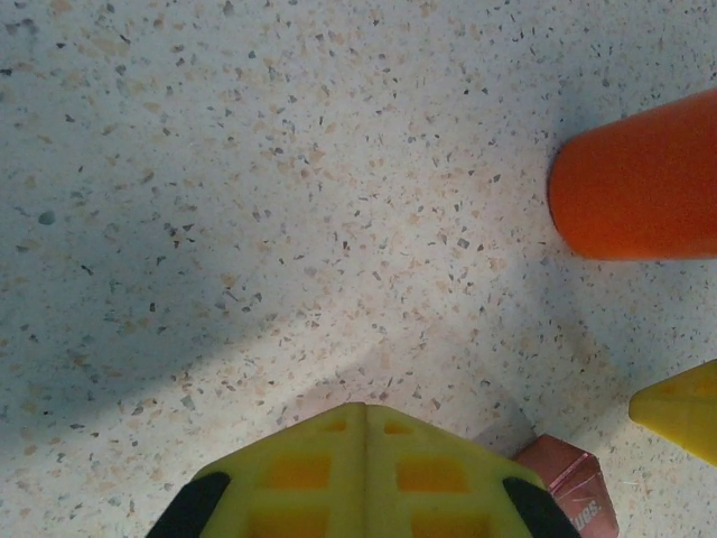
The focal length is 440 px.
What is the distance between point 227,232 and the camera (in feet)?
0.394

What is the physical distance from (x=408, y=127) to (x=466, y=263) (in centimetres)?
5.1

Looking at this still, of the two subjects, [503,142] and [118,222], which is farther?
[503,142]

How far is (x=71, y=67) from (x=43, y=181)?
2.8 centimetres

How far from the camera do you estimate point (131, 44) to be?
109 mm

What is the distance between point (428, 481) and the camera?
72mm

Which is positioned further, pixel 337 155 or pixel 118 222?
pixel 337 155

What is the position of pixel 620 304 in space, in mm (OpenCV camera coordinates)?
(114, 16, 189)

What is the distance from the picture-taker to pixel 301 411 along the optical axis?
0.130m

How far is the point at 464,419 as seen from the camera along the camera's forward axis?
0.156 metres

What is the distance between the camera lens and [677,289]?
207mm

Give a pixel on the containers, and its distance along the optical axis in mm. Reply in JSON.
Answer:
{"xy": [569, 489], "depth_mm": 148}

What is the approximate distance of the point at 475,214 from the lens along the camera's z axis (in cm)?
15.5

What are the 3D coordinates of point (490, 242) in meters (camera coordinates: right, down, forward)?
(0.048, -0.009, 0.158)

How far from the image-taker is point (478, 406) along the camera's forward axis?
0.519 ft

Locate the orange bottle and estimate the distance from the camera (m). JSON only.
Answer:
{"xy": [639, 178], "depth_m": 0.137}

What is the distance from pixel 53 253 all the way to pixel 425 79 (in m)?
0.120

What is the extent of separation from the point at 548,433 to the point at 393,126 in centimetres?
13.3

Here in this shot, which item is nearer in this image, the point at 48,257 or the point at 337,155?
the point at 48,257
